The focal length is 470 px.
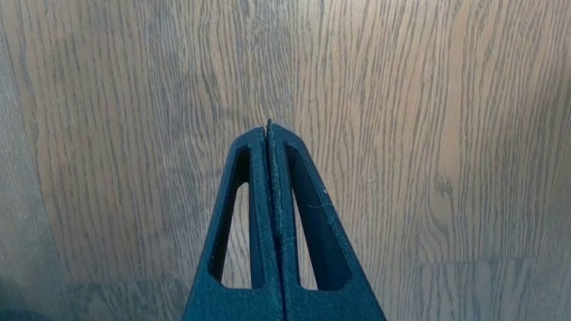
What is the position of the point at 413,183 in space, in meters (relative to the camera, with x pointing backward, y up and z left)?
(-0.465, -0.022, -0.121)

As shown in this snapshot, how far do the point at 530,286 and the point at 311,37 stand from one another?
36.2 cm

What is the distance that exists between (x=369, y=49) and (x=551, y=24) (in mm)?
154

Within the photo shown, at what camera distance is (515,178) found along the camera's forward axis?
18.73 inches

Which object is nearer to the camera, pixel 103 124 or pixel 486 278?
pixel 103 124

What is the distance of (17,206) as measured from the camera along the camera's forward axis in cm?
43.6

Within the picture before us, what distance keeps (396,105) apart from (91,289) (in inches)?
14.26

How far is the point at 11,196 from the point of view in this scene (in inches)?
17.01

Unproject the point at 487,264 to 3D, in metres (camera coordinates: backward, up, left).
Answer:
(-0.513, -0.109, -0.207)

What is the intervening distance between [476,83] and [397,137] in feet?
0.266

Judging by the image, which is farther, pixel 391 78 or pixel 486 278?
pixel 486 278

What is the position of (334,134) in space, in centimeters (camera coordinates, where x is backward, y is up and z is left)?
(-43.8, 2.4, -4.4)

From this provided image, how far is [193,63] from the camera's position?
1.315 feet

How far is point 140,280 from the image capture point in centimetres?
47.9

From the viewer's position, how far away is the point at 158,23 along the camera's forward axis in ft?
1.264

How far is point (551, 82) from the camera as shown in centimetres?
44.2

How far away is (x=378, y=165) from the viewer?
17.90 inches

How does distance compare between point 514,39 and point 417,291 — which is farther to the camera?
point 417,291

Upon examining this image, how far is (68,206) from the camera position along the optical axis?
0.441 m

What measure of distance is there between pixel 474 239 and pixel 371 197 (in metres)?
0.120

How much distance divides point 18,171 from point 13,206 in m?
0.040
